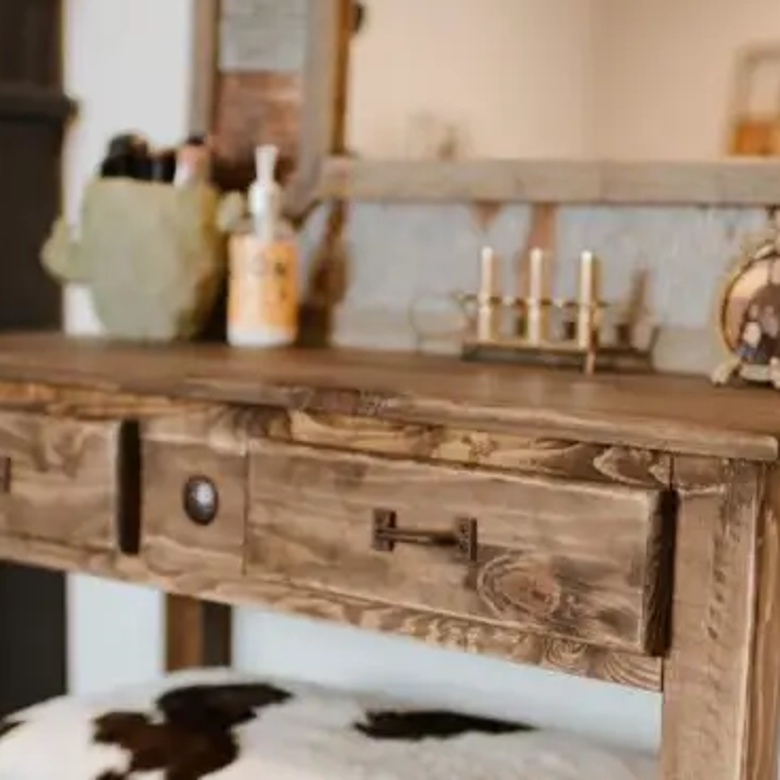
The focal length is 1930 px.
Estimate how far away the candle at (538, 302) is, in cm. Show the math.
Opposite edges: (538, 247), (536, 345)
True size ~ 9.2 cm
Apparent size = sqrt((538 - 536)**2 + (345 - 247)**2) = 98 px
Distance = focal length * true size / apparent size = 1930 * 9.2 / 98 = 181.2 cm
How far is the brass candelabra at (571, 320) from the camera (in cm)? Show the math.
Opposite edges: (463, 321), (654, 331)
True size ~ 17.8 cm
Apparent size = sqrt((654 - 463)**2 + (331 - 321)**2) = 191 px
Distance = focal length * true size / apparent size = 1930 * 17.8 / 191 = 179.9 cm
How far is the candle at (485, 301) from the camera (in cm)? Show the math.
Opposite edges: (488, 246), (486, 344)
True size ~ 9.3 cm
Apparent size = sqrt((488 - 486)**2 + (344 - 246)**2) = 98 px
Distance = focal length * true size / apparent size = 1930 * 9.3 / 98 = 183.2 cm
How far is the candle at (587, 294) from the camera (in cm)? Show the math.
Opposite edges: (587, 249), (587, 351)
True size ~ 9.3 cm
Apparent size = 351 - 249 = 102 px
Distance = focal length * true size / apparent size = 1930 * 9.3 / 102 = 176.0 cm
